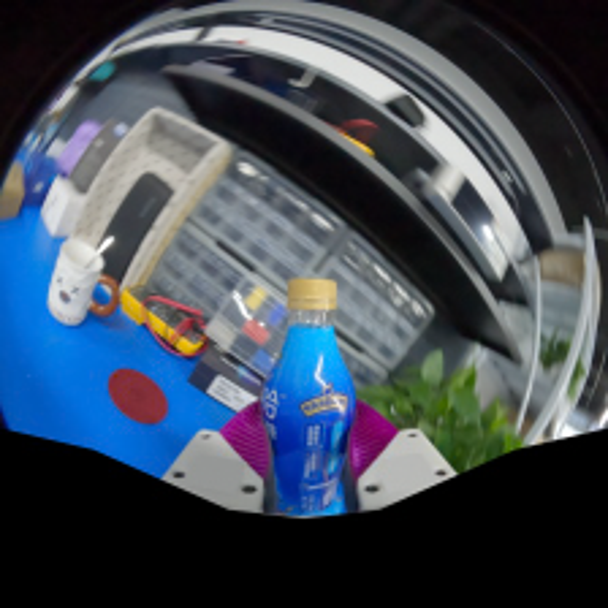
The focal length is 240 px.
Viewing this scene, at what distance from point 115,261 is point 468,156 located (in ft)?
3.470

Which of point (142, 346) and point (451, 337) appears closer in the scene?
point (142, 346)

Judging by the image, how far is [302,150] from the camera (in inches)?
15.46

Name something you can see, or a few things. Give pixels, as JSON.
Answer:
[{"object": "blue table", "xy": [69, 381]}]

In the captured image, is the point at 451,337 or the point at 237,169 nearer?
the point at 237,169

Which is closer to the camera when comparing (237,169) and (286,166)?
(237,169)

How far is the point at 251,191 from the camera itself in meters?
0.421

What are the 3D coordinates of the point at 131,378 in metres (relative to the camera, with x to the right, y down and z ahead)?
(-0.228, 0.100, 0.235)

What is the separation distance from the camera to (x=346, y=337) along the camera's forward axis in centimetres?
48.9

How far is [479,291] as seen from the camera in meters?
0.363

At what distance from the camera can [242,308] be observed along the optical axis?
399 mm

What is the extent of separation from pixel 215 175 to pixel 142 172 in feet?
0.641

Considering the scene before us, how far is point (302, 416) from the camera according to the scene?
9.8 centimetres

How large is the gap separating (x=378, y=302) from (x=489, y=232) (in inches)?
10.84

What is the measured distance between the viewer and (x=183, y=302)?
17.32 inches

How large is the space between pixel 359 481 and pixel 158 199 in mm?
442

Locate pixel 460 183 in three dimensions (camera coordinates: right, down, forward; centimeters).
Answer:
(24.9, -19.3, 28.3)

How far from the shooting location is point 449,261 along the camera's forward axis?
0.373 m
